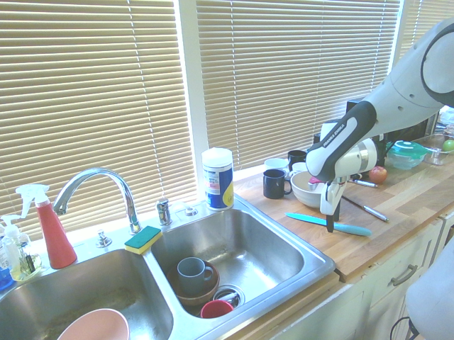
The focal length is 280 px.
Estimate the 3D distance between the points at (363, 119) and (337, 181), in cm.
30.0
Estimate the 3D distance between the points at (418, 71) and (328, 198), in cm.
40.7
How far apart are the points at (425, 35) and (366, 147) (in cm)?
29.4
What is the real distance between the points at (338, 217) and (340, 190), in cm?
12.3
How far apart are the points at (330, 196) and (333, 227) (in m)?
0.140
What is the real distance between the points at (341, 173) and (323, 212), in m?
0.155
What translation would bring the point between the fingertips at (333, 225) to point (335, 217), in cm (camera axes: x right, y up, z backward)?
1.8, 2.4, -2.3
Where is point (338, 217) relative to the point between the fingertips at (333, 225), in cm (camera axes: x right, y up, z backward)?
2.4, 2.4, -1.9
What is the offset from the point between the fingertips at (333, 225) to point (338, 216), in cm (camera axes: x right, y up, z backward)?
2.3, 2.7, -1.8
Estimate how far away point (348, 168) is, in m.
0.686
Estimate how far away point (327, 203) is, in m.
0.786
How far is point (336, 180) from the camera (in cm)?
80.8
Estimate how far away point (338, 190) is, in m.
0.842
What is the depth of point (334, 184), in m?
0.811
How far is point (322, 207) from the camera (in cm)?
79.7
